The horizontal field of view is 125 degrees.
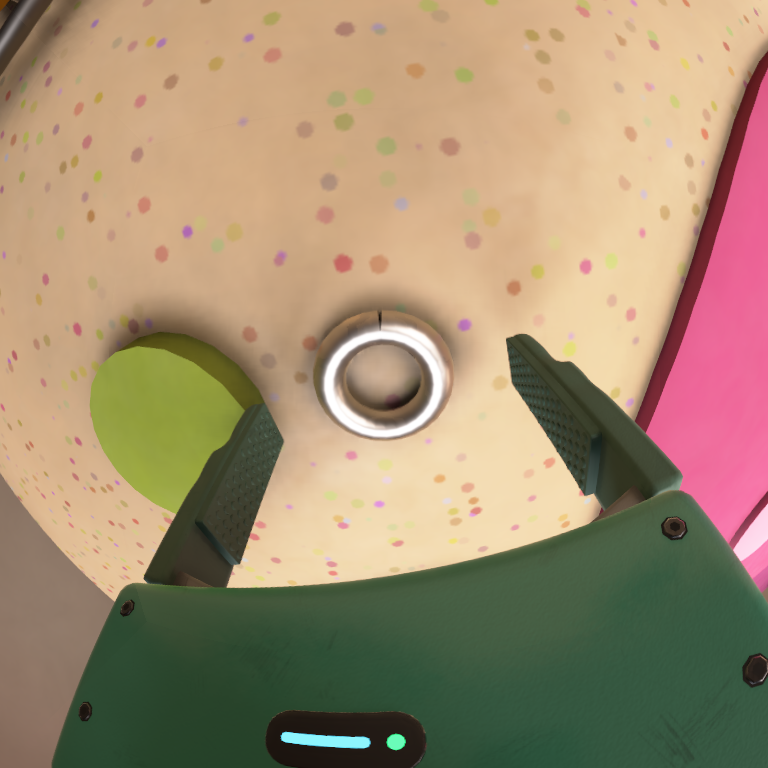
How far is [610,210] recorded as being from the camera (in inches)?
5.29

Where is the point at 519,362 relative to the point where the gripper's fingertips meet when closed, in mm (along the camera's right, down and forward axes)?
(49, -12, -23)

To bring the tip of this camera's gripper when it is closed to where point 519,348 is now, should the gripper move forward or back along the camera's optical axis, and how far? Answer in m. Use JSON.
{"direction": "back", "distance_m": 0.023}

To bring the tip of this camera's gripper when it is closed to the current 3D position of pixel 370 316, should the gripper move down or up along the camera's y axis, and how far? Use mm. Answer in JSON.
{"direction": "up", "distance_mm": 33}

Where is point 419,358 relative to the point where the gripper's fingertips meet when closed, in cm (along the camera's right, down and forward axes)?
(1.4, -1.5, 1.0)

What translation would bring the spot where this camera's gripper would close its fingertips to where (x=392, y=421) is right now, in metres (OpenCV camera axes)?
(0.003, 0.014, 0.025)

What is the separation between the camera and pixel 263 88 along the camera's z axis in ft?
0.363

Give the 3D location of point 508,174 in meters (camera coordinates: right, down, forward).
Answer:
(0.055, -0.093, 0.130)

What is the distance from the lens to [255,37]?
9.7 centimetres

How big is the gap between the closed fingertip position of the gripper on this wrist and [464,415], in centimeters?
5.9

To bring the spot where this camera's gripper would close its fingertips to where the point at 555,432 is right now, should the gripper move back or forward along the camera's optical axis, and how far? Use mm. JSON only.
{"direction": "back", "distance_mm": 47}

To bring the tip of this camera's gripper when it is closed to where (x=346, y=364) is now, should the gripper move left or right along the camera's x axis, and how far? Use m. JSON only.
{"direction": "left", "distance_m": 0.018}

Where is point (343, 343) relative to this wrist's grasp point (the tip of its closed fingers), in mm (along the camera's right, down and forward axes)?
(-19, -22, 4)

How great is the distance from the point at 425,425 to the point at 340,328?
62 mm

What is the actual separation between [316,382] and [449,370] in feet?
0.202

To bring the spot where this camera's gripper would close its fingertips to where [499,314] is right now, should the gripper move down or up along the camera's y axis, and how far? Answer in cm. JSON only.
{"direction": "up", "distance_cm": 3.7}

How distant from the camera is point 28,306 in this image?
14.8 centimetres

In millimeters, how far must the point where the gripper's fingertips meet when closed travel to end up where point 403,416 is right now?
28

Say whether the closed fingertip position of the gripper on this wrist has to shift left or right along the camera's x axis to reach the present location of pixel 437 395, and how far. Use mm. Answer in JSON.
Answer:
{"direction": "right", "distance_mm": 23}

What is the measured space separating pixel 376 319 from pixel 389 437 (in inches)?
2.34
